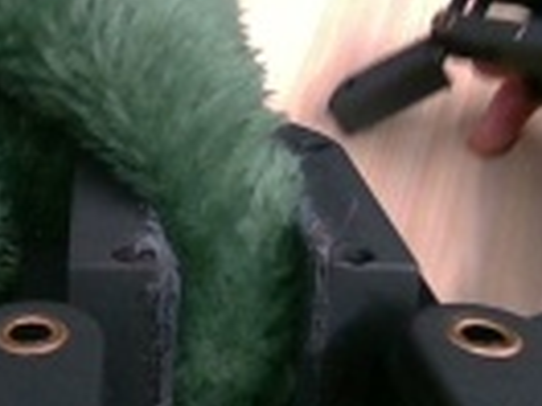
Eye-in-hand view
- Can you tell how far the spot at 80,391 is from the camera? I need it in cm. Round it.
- 6 cm
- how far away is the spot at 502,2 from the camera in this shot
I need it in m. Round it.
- 0.31 m
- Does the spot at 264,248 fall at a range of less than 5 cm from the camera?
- no
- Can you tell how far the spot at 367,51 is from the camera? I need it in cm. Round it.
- 35 cm
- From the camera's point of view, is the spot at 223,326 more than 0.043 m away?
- yes
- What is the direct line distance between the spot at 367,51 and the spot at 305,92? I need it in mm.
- 38 mm
